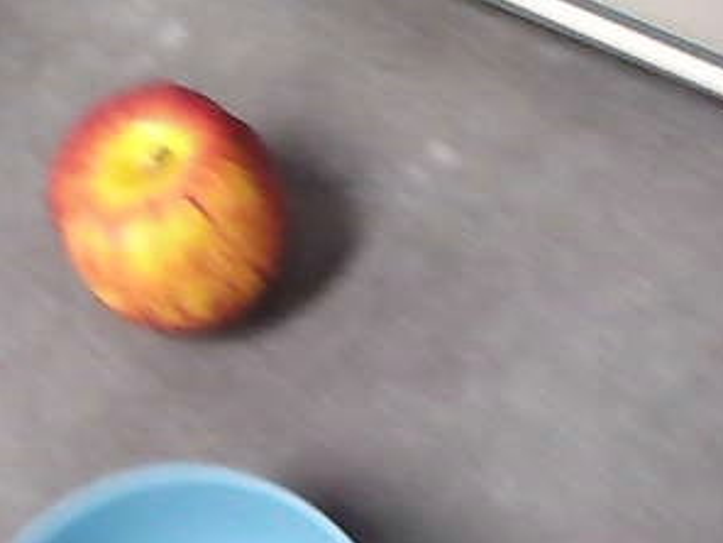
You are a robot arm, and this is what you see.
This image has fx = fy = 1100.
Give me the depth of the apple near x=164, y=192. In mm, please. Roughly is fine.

323 mm

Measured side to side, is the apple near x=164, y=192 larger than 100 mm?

no

